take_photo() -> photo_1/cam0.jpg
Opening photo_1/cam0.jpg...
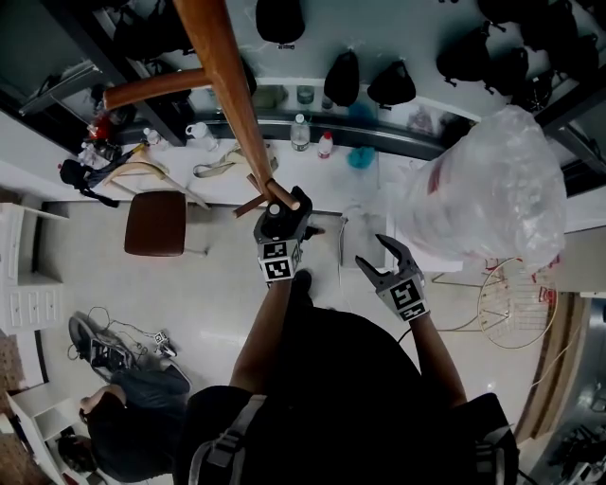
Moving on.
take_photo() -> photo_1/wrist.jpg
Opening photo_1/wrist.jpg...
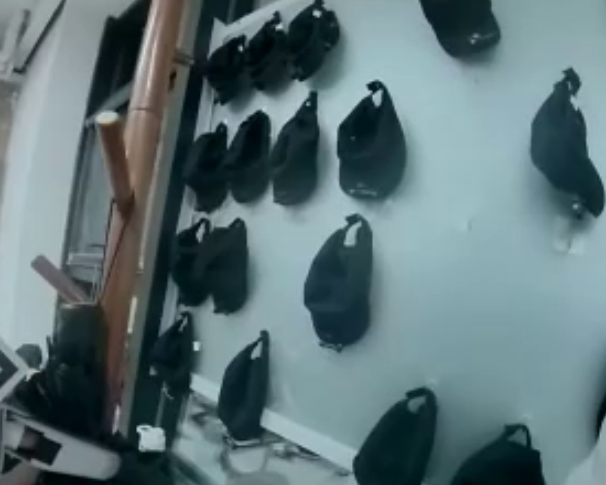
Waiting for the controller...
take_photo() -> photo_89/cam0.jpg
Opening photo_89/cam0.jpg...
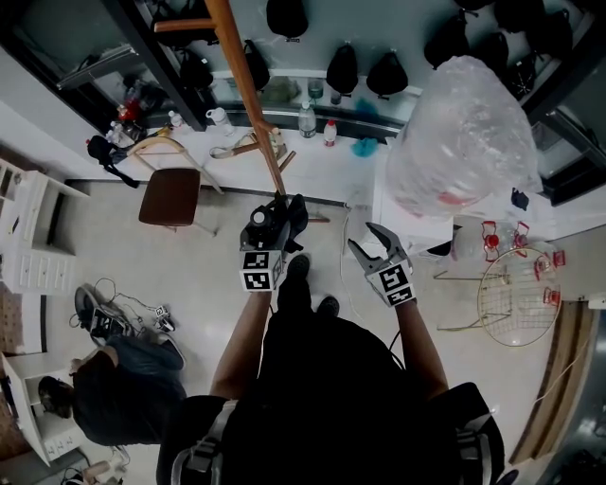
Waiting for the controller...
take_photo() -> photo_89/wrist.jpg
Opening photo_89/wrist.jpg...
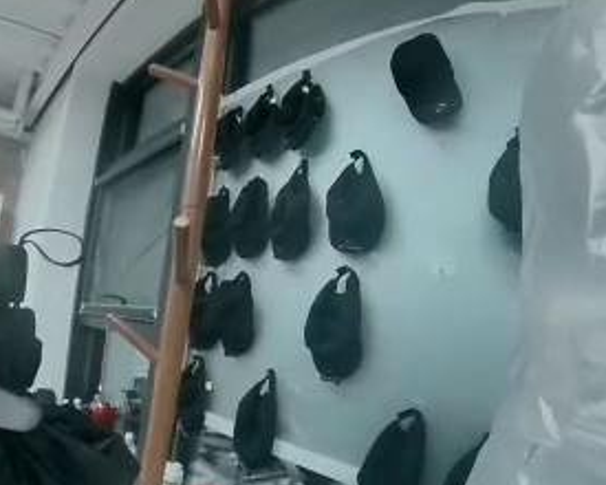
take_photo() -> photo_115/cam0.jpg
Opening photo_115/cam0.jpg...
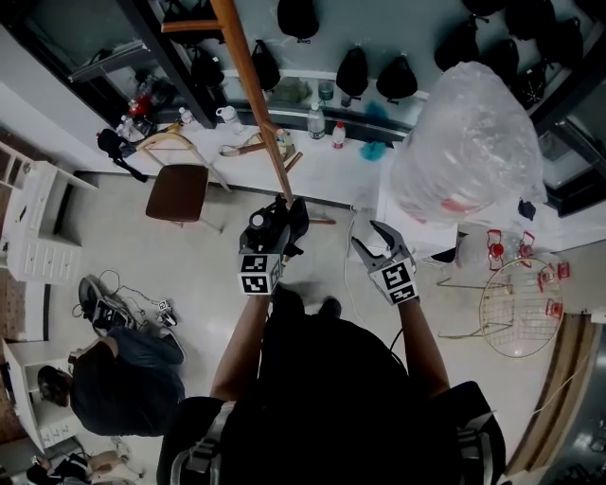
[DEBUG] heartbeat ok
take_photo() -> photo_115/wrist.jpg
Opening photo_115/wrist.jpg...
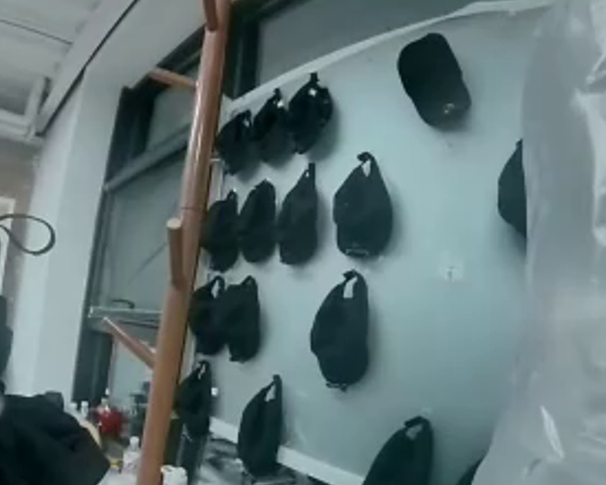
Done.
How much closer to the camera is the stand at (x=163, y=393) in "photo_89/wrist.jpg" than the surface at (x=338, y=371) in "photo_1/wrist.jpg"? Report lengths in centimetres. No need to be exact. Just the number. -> 37
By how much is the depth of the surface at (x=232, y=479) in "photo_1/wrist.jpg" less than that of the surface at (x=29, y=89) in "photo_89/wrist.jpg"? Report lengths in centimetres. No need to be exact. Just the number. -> 122
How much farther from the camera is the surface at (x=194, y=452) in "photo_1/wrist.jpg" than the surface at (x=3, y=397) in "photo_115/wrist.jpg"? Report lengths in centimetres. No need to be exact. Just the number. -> 86
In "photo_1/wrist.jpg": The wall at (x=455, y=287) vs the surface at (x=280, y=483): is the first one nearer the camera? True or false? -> true
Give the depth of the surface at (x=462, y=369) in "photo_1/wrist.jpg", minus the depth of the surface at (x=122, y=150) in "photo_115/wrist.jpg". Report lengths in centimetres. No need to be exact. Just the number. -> -139
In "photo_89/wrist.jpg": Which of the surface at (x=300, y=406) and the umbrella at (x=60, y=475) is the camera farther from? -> surface at (x=300, y=406)
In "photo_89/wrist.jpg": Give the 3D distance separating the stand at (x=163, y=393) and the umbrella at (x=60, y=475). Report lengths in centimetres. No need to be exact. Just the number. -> 20
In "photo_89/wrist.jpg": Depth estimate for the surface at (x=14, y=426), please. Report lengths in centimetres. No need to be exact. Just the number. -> 14
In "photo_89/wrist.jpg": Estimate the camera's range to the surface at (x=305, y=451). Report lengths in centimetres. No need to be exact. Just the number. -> 80
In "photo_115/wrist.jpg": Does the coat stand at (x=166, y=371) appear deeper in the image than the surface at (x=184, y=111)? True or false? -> false
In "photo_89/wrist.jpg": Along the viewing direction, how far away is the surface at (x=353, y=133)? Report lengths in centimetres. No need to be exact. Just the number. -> 105
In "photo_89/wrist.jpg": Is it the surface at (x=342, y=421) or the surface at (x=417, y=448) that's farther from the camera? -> surface at (x=342, y=421)
